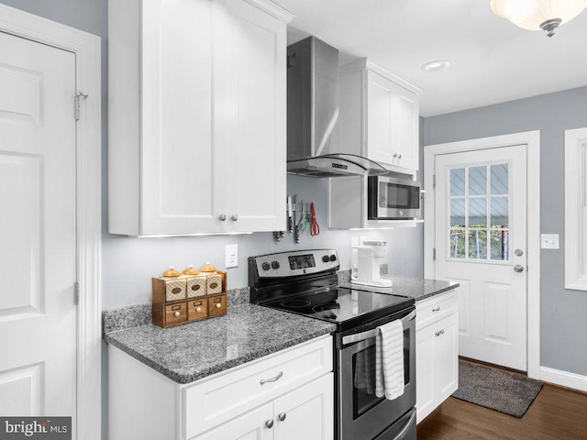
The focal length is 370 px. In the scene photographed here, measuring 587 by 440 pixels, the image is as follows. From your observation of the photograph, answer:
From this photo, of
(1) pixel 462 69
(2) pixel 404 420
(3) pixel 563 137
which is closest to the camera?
(2) pixel 404 420

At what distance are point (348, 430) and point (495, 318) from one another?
2.42 meters

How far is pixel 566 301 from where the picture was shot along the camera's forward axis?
3.06 m

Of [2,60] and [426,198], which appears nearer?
[2,60]

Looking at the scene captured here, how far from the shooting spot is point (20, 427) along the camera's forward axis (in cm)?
135

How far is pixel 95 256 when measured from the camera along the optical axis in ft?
5.02

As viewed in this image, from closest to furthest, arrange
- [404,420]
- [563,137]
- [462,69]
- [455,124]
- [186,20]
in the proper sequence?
[186,20] → [404,420] → [462,69] → [563,137] → [455,124]

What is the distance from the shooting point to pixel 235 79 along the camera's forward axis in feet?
5.45

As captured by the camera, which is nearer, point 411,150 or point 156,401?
point 156,401

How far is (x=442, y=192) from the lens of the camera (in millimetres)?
3760

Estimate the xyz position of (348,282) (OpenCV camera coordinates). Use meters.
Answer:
(0.40, 0.46, 2.71)

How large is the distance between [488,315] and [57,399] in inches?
136

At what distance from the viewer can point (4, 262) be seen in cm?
134

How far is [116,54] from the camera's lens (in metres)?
1.50

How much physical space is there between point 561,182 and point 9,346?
377cm

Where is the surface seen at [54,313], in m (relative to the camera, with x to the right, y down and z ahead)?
(-0.94, 0.37, 1.44)

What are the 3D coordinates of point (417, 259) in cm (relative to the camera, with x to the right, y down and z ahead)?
(128, 41, 378)

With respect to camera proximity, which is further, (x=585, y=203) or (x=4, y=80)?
(x=585, y=203)

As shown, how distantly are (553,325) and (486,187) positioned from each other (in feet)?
4.32

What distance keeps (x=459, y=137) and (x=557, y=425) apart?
248cm

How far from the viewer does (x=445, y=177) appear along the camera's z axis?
3.75 m

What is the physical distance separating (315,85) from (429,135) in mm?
2157

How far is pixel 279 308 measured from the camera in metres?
1.96
